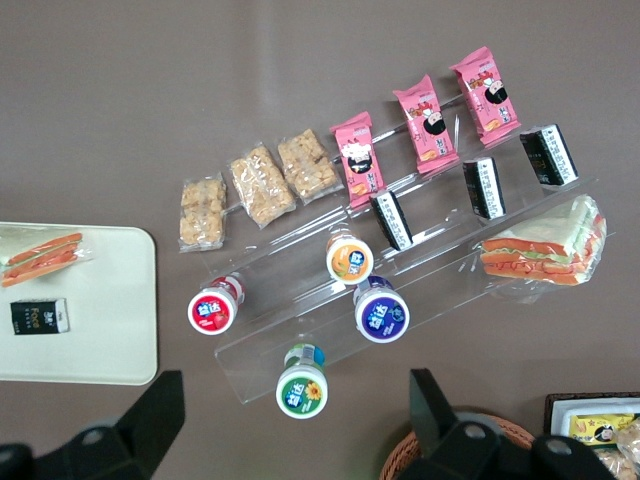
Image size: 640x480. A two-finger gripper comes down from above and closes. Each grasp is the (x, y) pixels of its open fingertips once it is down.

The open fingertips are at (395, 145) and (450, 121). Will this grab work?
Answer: Yes

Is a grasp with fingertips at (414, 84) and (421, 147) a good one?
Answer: No

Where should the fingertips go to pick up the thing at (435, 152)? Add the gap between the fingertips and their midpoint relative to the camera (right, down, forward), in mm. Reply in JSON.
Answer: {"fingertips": [[396, 142], [449, 122]], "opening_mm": 82, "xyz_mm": [143, -157, 558]}

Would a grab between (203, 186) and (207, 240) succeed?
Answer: No

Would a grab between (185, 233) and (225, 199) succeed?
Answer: No

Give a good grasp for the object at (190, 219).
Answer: [[178, 214], [232, 213]]

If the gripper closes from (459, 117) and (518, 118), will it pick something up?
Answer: No

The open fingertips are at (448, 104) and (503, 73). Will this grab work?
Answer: Yes

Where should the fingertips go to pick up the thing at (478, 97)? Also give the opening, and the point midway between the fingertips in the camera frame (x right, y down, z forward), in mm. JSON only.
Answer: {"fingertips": [[452, 113], [507, 86]], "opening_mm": 88, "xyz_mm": [224, -203, 553]}

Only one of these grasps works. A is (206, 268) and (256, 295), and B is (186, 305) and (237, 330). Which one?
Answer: B

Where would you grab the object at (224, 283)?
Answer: [[195, 286], [240, 323]]

